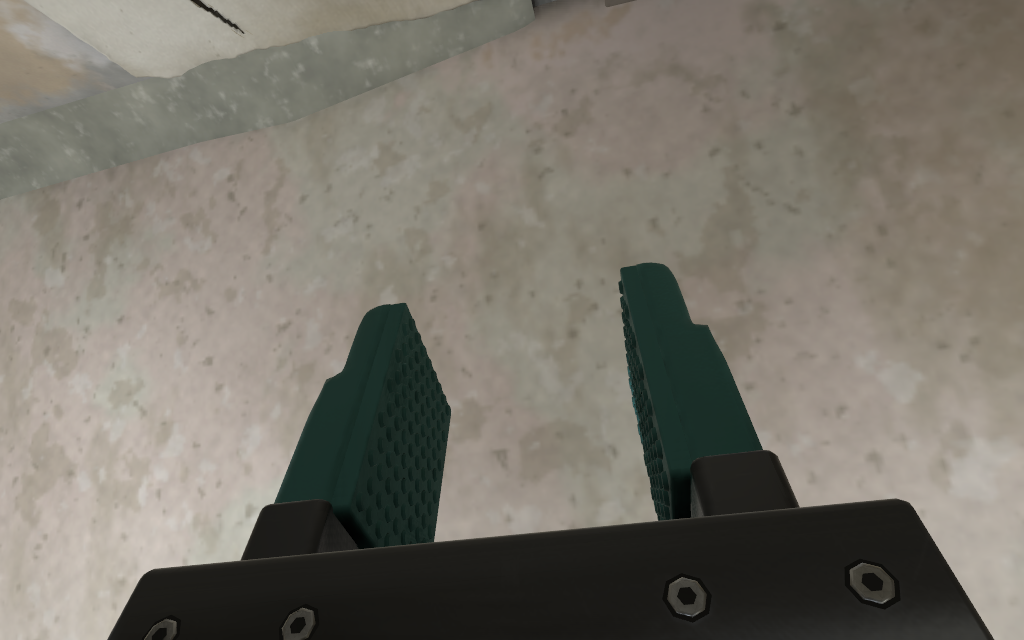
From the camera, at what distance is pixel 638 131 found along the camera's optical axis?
2.186 ft

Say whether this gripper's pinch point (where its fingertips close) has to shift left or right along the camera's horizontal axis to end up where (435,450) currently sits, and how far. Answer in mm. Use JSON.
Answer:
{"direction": "left", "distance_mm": 21}

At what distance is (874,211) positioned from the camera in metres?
0.586

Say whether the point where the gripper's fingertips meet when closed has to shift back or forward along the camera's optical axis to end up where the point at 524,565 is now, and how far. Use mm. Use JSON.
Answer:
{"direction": "back", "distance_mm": 68}

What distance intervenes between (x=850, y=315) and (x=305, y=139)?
729 millimetres

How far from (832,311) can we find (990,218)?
0.177 metres

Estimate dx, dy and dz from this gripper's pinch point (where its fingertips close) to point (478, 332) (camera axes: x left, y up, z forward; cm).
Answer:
(4.4, -0.9, 54.1)

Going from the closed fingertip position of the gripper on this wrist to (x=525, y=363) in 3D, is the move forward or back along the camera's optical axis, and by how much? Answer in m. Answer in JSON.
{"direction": "forward", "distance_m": 0.520}

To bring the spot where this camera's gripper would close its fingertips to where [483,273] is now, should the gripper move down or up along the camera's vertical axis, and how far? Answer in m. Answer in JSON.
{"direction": "up", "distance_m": 0.064}

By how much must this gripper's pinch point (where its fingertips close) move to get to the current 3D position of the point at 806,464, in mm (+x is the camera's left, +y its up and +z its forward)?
(-298, -141, 430)

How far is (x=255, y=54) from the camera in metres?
0.745

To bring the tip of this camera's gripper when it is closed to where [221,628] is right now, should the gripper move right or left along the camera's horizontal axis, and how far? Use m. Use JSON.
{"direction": "left", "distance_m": 0.037}

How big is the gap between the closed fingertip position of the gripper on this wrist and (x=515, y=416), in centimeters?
52.4

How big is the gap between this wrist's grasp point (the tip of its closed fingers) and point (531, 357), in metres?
0.522

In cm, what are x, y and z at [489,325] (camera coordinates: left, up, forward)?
(2.7, -0.7, 67.1)

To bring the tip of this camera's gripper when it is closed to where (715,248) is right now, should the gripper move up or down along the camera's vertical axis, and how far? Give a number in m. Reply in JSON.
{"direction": "up", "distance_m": 0.087}

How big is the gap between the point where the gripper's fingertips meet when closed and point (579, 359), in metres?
0.513

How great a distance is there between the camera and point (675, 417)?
0.083 m

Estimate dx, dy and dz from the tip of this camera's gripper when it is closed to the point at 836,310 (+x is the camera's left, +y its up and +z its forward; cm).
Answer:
(-33.9, 1.6, 44.8)

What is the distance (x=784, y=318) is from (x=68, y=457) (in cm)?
97.6
